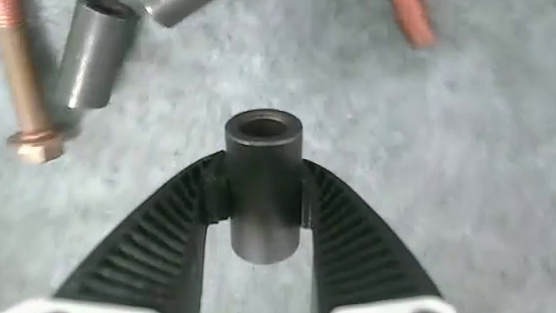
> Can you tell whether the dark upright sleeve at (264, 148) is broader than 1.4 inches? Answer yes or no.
No
